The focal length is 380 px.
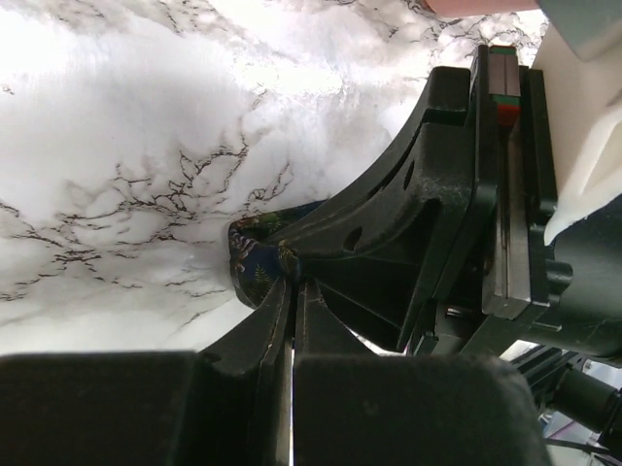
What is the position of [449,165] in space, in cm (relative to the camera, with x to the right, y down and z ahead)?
(3.0, -1.6, 8.2)

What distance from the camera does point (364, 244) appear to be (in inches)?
4.33

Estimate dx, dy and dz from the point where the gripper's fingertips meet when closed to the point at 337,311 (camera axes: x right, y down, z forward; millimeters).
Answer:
(17, 12, 12)

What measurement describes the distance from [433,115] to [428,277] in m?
0.04

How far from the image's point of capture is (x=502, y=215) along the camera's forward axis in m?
0.08

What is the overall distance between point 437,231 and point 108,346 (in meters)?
0.15

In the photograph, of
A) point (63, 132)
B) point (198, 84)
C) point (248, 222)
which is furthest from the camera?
point (248, 222)

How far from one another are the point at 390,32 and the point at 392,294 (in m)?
0.14

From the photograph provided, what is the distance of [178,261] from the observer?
170 mm

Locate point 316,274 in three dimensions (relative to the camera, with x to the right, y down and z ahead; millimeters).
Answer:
(1, 14, 151)

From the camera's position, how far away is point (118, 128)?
0.465 feet

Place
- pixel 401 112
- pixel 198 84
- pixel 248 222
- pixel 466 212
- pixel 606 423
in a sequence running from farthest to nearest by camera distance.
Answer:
pixel 606 423 > pixel 401 112 > pixel 248 222 > pixel 198 84 > pixel 466 212

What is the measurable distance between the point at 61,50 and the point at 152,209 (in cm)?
6.2

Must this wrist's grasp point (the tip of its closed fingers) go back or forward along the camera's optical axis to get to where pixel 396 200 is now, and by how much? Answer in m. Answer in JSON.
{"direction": "back", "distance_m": 0.052}

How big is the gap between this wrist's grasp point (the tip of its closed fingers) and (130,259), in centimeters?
7.1

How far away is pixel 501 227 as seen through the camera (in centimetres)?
8.1

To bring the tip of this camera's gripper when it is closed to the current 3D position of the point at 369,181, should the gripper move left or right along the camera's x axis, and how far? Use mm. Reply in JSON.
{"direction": "right", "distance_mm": 25}

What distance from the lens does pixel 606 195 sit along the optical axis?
69 millimetres

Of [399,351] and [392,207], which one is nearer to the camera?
[392,207]

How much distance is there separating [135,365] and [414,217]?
0.227 feet

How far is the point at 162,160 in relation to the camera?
0.15 metres

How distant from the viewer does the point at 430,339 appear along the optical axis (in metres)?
0.12

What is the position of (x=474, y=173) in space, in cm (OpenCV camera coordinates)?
(3.4, -1.4, 8.1)

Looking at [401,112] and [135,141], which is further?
[401,112]

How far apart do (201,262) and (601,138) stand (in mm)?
154

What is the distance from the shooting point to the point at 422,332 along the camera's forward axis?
0.386 feet
